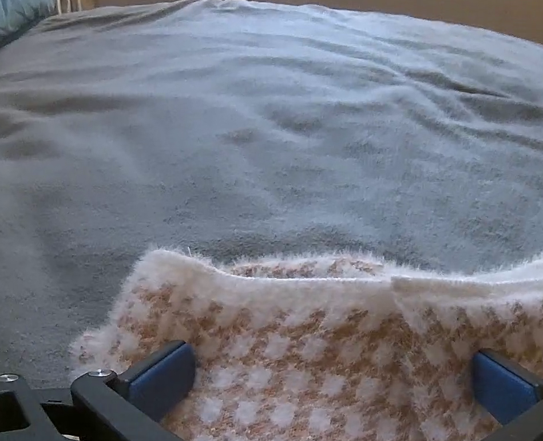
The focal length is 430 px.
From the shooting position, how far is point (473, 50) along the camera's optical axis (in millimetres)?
589

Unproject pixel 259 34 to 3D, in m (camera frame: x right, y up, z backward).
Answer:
(-0.023, 0.261, -0.565)

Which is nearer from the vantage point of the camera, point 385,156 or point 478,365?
point 478,365

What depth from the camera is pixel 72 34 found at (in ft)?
2.041

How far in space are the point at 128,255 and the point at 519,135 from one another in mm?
355

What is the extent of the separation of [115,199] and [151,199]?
0.025 m

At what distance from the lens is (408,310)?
0.411 feet

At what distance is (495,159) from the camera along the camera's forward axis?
1.058 ft

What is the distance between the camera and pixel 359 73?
0.444m

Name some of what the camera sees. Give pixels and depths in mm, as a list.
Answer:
- houndstooth garment (308,358): 127 mm
- bed (330,130): 337 mm

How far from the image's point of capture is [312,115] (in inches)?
13.95

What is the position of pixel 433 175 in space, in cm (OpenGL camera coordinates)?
(11.6, 3.3, -29.3)

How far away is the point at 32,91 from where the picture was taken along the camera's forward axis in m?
0.419

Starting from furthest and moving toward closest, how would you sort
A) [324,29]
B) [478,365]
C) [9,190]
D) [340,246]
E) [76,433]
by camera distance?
[324,29]
[9,190]
[340,246]
[478,365]
[76,433]

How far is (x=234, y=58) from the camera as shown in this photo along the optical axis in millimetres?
471

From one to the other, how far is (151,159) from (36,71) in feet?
1.061

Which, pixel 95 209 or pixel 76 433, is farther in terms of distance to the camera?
pixel 95 209

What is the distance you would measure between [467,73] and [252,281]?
1.609ft
